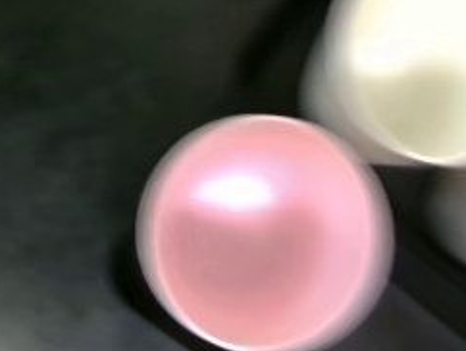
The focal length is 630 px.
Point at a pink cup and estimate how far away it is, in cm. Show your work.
Location: (262, 222)
Opposite edges: (179, 322), (349, 151)
Size in the image = √((349 - 179)² + (322 - 151)²) = 241 px
Actual size ≈ 7.6 cm
Depth = focal length · actual size / size in the image = 630 · 7.6 / 241 = 19.9 cm
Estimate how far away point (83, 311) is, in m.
0.270
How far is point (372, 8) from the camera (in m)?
0.208
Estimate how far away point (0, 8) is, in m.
0.264
